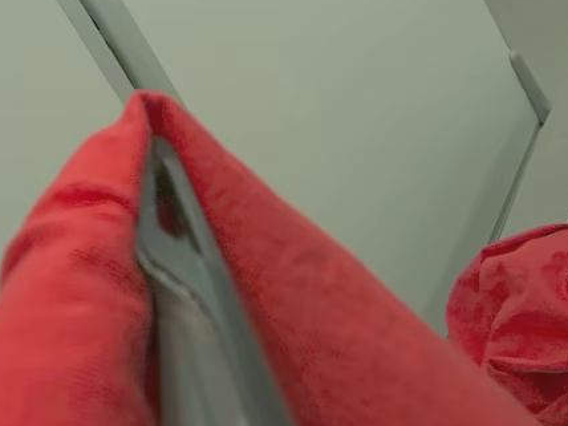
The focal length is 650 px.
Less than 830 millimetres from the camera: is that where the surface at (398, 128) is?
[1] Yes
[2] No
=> [2]
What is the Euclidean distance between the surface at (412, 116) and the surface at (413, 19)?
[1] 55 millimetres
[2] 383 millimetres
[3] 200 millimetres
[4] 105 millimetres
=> [3]
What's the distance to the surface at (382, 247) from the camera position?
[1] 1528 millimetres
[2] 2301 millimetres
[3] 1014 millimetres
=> [3]
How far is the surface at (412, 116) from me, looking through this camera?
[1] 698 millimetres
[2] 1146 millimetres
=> [2]
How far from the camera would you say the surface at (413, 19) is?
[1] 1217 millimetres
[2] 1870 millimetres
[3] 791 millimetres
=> [1]
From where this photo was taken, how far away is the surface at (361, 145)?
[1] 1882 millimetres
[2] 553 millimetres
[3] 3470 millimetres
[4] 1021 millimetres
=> [4]
